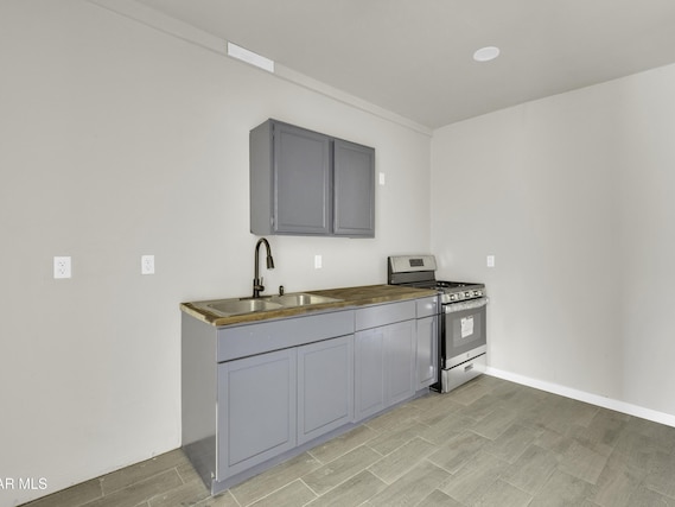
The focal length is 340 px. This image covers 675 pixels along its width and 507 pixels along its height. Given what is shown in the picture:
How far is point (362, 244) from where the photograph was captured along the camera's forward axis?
11.2 feet

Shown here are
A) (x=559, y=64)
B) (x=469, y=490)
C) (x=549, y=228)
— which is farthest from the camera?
(x=549, y=228)

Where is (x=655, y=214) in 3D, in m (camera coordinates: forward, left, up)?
(2.66, -2.56, 0.31)

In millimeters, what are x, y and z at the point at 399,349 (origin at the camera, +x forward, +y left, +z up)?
(2783, -515, -798)

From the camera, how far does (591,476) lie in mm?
1969

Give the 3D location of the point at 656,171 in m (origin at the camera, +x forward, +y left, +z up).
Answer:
(2.66, -2.57, 0.66)

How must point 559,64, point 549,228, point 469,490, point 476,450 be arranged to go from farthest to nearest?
point 549,228 > point 559,64 > point 476,450 > point 469,490

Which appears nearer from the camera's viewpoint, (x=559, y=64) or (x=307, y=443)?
(x=307, y=443)

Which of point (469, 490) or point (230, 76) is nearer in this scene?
point (469, 490)

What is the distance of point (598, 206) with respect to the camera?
2.94 m

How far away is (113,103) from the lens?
2036 mm

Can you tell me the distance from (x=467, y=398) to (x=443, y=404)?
295 millimetres

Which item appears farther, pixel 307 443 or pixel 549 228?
pixel 549 228

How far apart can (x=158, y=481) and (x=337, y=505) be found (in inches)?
41.1

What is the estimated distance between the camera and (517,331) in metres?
3.44

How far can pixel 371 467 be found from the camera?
81.6 inches

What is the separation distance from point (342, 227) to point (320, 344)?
3.48 feet

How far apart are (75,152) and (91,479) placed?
1.86m

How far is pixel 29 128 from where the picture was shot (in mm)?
1800

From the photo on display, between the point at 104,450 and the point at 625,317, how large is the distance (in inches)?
155

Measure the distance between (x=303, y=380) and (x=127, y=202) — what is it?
60.9 inches

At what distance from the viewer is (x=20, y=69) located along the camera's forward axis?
1.78m

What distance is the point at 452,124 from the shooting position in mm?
3993
